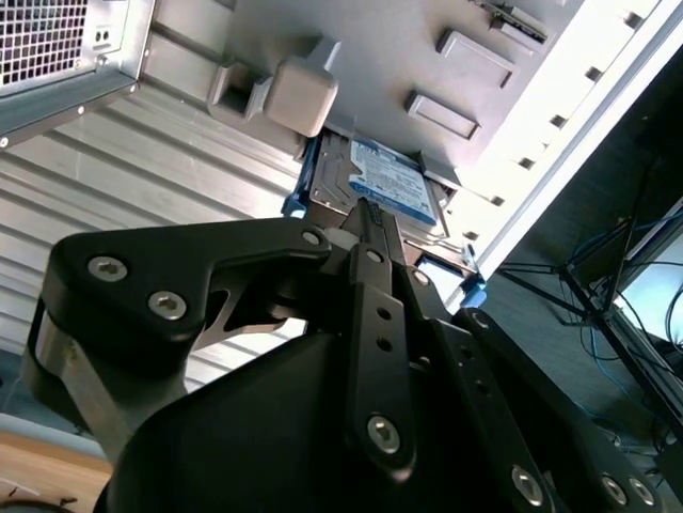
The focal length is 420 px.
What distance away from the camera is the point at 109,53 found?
0.295 meters

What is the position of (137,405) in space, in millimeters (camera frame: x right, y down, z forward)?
(-33, 24, 67)

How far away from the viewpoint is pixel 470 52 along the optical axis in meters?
0.298

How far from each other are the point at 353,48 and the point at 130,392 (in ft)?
0.983

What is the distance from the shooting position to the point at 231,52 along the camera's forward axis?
0.314 m

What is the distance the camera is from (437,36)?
30.3 cm

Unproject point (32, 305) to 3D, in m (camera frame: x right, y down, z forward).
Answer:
(-0.332, 0.055, 0.451)

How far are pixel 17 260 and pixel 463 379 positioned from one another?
1.611 ft

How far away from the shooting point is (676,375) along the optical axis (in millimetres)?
1076

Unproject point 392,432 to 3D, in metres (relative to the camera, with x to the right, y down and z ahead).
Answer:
(0.008, 0.028, 0.065)

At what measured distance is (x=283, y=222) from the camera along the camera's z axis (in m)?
0.114

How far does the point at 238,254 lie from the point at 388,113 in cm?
26.9

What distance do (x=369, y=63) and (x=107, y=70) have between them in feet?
0.623

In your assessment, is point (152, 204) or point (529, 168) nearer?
point (529, 168)

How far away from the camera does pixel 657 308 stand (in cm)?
129.2

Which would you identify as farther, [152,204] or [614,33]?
[152,204]

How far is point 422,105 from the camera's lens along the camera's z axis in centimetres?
32.0

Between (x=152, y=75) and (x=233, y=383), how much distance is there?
0.332m

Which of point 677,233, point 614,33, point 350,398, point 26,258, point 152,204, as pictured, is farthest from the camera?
point 677,233

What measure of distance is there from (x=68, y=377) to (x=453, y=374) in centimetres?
7.3

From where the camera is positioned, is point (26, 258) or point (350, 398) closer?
point (350, 398)

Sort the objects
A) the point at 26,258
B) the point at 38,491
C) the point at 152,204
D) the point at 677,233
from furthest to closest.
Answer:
1. the point at 677,233
2. the point at 38,491
3. the point at 26,258
4. the point at 152,204

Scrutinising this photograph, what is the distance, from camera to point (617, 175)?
3.968 feet
